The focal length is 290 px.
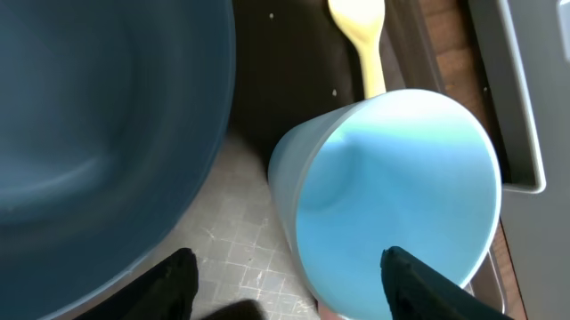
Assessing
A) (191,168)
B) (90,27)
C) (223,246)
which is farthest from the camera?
(223,246)

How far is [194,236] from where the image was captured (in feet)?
0.517

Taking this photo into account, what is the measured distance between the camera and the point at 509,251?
22.4cm

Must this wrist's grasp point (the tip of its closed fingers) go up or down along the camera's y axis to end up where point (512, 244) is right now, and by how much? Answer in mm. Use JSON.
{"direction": "down", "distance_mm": 31}

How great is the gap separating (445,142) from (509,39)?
0.104 meters

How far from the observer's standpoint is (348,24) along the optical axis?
156mm

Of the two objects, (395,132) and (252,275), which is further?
(252,275)

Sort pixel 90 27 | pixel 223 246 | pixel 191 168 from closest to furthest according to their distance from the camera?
pixel 191 168 → pixel 90 27 → pixel 223 246

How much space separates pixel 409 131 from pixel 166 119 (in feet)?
0.349

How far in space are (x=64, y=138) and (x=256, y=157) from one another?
91mm

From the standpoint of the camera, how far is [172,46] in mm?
131

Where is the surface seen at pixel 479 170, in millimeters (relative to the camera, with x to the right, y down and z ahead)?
(67, 3, 99)

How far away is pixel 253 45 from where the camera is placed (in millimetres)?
153

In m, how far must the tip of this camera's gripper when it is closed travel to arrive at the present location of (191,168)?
0.049

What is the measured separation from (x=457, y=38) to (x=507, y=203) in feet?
0.400

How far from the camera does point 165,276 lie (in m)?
0.072

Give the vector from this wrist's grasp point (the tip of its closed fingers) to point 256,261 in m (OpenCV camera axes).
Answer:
(-0.017, 0.026, 0.074)

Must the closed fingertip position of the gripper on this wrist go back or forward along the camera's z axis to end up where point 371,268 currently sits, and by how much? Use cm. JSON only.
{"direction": "forward", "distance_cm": 1.9}

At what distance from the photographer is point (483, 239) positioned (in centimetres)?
9.9

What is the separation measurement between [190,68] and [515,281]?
11.28 inches

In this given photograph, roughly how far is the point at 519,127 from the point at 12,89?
270 mm

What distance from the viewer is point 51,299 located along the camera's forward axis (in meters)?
0.101

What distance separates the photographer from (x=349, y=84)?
16.7 centimetres

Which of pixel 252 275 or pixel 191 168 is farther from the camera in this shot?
pixel 252 275

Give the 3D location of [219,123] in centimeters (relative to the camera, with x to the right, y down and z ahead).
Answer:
(-2.4, -1.4, 10.5)

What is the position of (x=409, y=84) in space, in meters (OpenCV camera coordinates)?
(0.075, -0.047, 0.177)

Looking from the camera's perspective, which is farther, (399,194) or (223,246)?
(223,246)
